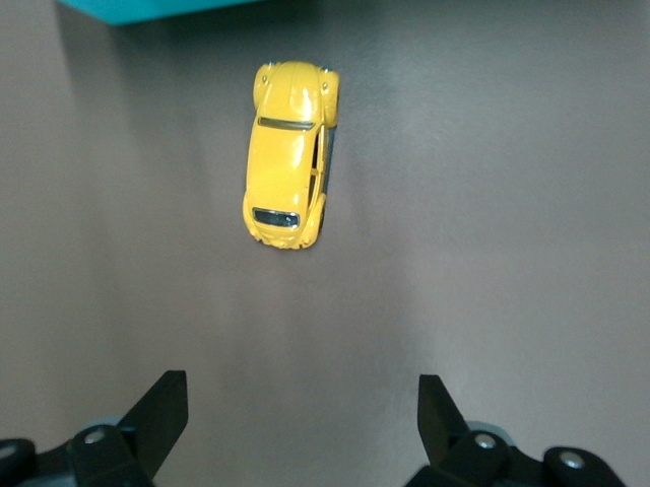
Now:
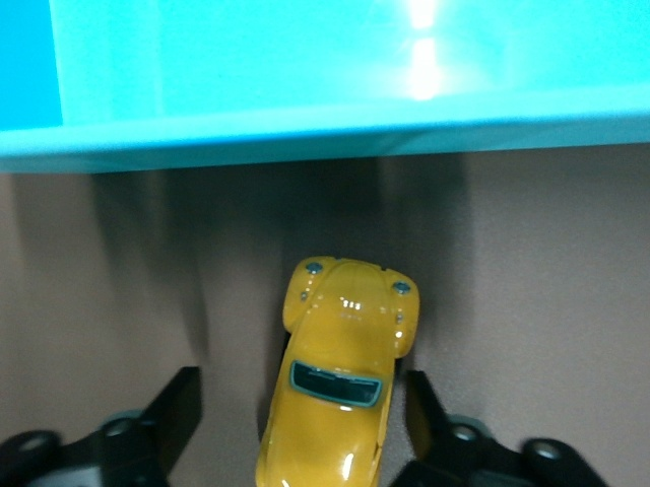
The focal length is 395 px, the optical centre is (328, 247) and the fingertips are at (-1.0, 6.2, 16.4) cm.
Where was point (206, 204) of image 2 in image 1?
[198, 44]
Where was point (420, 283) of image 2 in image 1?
[348, 72]
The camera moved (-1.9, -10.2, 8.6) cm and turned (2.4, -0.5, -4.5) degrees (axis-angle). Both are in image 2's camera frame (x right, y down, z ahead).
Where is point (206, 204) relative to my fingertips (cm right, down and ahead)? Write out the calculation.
In image 1: (198, 44)
Lens distortion: small
Corrected for the turn = (198, 44) rotated by (-2.4, 0.5, 4.5) degrees = (220, 56)
Disparity in y = 56 − 204 = -148 px
Pixels from centre = 56 − 247 = -191 px
Depth = (focal length × move down − pixels from centre × move ahead) ÷ disparity = (395 × (-10.2) − (-191) × 8.6) ÷ (-148) = (-4029 − (-1642.6)) ÷ (-148) = -2386.4 ÷ (-148) = 16.1 cm
Right of the camera = (x − centre x) × depth ÷ focal length = (206 − 328) × 16.1 ÷ 395 = -5.0 cm
Down from the camera = (y − centre y) × depth ÷ focal length = (204 − 247) × 16.1 ÷ 395 = -1.8 cm
Offset = (right, down, depth) − fingertips = (-5.0, -1.8, 16.1) − (-1.0, 6.2, 16.4) = (-4.0, -8.0, -0.3) cm
Between the fingers? no
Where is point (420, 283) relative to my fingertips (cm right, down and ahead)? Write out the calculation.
In image 1: (348, 72)
Lens distortion: small
Corrected for the turn = (348, 72) rotated by (-2.4, 0.5, 4.5) degrees = (364, 94)
Disparity in y = 94 − 283 = -189 px
Pixels from centre = 94 − 247 = -153 px
Depth = (focal length × move down − pixels from centre × move ahead) ÷ disparity = (395 × (-10.2) − (-153) × 8.6) ÷ (-189) = (-4029 − (-1315.8)) ÷ (-189) = -2713.2 ÷ (-189) = 14.4 cm
Right of the camera = (x − centre x) × depth ÷ focal length = (420 − 328) × 14.4 ÷ 395 = 3.4 cm
Down from the camera = (y − centre y) × depth ÷ focal length = (283 − 247) × 14.4 ÷ 395 = 1.3 cm
Offset = (right, down, depth) − fingertips = (3.4, 1.3, 14.4) − (-1.0, 6.2, 16.4) = (4.4, -4.9, -2.0) cm
Between the fingers? no
